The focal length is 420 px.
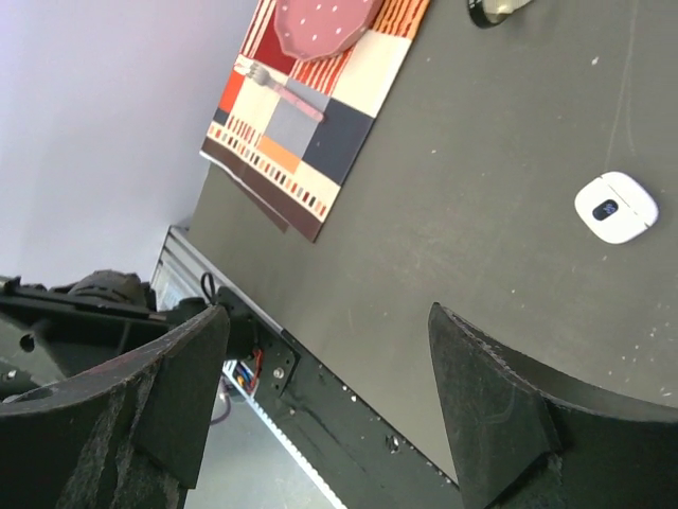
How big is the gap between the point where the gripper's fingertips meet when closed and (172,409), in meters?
0.065

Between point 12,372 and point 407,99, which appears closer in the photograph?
point 12,372

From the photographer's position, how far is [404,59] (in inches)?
18.91

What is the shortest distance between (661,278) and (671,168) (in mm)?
85

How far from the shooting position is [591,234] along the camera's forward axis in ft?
1.133

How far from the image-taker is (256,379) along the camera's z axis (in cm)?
58.6

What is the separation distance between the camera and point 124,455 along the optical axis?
0.245ft

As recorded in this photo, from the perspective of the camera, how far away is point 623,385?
1.059 feet

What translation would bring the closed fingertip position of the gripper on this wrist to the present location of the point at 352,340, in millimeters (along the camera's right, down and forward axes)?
(20, 79, 348)

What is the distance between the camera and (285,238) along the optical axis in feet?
1.917

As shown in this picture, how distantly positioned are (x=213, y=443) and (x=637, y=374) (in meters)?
0.574

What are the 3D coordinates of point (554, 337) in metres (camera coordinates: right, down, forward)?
(0.187, 0.069, 0.357)

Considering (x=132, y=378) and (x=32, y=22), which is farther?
(x=32, y=22)

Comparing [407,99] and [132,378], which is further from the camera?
[407,99]

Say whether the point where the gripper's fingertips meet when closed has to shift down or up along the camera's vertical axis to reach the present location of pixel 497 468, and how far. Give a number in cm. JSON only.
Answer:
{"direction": "down", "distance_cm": 2.5}

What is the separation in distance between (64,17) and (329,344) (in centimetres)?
55.0

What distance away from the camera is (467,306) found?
409mm

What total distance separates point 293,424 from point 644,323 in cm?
40.3

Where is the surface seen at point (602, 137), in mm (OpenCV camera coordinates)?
(222, -102, 346)

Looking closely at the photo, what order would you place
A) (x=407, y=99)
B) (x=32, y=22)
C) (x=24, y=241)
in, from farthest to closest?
(x=24, y=241)
(x=32, y=22)
(x=407, y=99)

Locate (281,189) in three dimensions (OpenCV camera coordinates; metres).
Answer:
(-0.083, -0.099, 0.597)

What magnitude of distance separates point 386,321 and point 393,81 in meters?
0.281

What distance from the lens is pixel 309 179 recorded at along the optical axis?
560 mm

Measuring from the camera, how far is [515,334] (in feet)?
1.242

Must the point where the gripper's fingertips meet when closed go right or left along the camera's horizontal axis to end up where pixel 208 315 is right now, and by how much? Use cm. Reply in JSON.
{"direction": "left", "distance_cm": 3.8}

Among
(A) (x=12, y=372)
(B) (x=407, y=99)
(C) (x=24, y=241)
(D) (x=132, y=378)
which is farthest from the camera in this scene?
(C) (x=24, y=241)

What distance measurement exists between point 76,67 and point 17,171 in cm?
16.9
